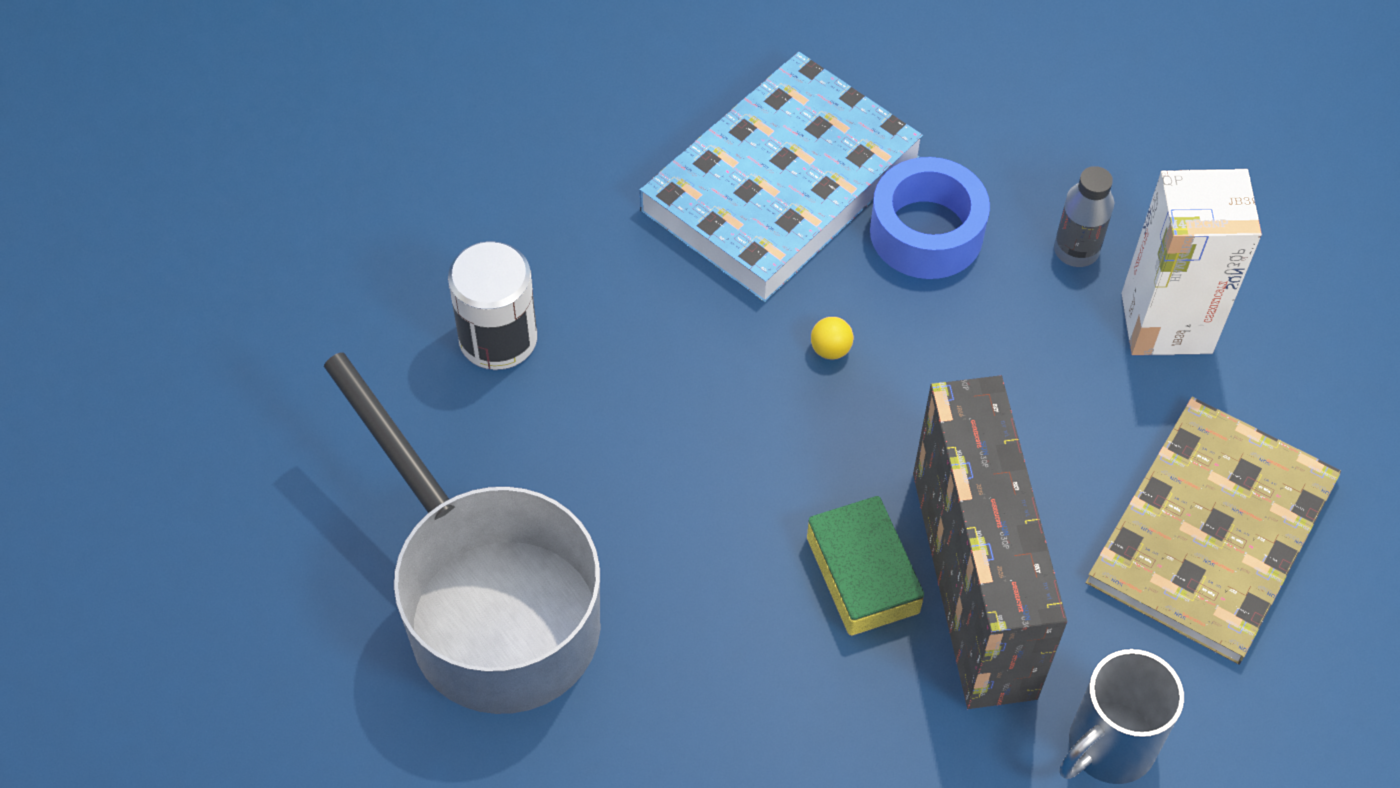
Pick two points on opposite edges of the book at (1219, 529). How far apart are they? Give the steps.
Real span ≈ 14.7 cm
Opposite edges: (1139, 487), (1290, 568)
Apparent span = sqrt((1290 - 1139)^2 + (568 - 487)^2) = 171 px
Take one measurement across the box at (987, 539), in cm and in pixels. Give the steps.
Real span ≈ 27.7 cm
Opposite edges: (951, 381), (1025, 700)
Apparent span = sqrt((1025 - 951)^2 + (700 - 381)^2) = 327 px
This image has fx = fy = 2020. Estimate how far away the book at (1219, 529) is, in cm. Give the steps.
Depth = focal length * real span / apparent span = 2020 * 14.7 / 171 = 173.6 cm
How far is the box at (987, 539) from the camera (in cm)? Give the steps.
Depth = focal length * real span / apparent span = 2020 * 27.7 / 327 = 171.1 cm
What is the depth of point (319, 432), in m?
1.86
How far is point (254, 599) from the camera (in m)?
1.77
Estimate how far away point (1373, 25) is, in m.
2.13
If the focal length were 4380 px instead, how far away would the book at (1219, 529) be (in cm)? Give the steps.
Depth = focal length * real span / apparent span = 4380 * 14.7 / 171 = 376.5 cm
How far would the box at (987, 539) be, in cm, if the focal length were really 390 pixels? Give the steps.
Depth = focal length * real span / apparent span = 390 * 27.7 / 327 = 33.0 cm
